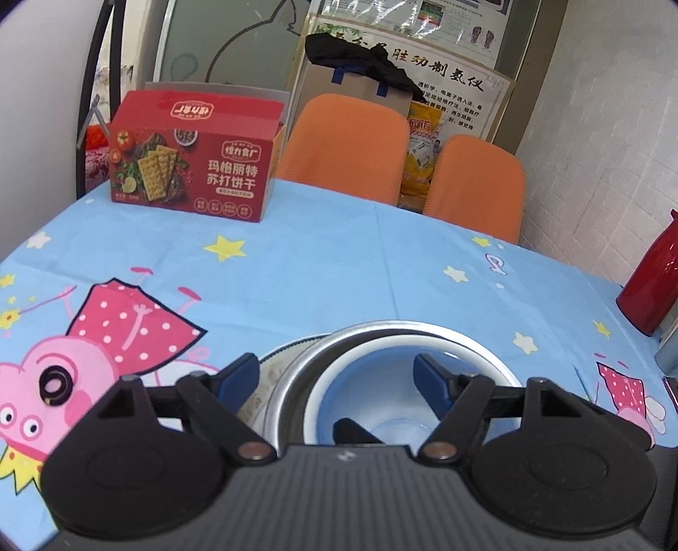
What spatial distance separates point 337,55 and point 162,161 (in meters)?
0.93

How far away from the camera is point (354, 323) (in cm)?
28.4

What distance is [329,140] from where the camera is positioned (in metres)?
0.86

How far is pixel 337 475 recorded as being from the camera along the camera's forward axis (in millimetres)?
52

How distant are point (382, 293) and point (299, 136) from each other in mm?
704

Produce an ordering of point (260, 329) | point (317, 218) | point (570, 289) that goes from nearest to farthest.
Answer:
1. point (260, 329)
2. point (317, 218)
3. point (570, 289)

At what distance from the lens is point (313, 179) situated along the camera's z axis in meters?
0.89

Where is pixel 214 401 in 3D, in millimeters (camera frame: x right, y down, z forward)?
(-38, 33, 78)

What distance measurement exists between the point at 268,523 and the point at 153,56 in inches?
70.78

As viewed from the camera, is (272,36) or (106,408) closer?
(106,408)

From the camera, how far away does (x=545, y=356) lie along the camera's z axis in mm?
317

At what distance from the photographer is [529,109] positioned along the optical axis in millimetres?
1127

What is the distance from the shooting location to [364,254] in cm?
38.5

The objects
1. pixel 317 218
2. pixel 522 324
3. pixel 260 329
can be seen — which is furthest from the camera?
pixel 317 218

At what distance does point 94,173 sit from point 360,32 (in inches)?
49.87

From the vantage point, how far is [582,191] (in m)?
0.82

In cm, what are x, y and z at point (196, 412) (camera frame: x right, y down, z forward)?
(-4.1, 3.4, 7.1)

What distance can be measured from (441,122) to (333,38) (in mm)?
594

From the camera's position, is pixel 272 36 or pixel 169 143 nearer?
pixel 169 143

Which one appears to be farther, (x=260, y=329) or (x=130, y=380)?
(x=260, y=329)

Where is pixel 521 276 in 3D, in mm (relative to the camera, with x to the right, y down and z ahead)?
(283, -9, 466)

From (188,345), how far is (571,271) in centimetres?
71.3

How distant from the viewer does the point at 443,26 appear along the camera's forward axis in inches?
37.77
